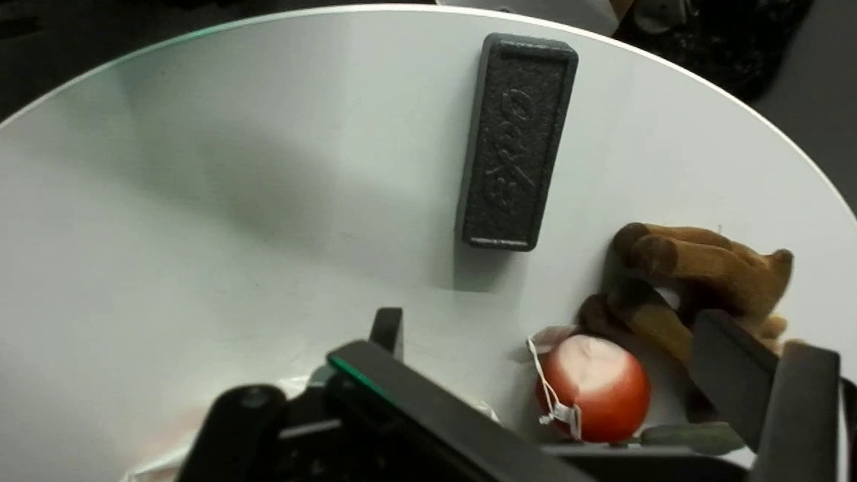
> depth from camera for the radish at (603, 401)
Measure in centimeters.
37.4 centimeters from the camera.
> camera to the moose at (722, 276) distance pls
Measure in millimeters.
Somewhere near 354 millimeters.
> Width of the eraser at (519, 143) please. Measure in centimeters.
Best guess: 5.4 centimeters.
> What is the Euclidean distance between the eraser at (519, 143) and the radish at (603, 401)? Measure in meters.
About 0.186 meters apart.
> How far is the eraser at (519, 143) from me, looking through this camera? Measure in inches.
Roughly 13.0 inches from the viewpoint.
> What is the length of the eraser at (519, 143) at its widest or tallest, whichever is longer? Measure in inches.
It's 5.1 inches long.
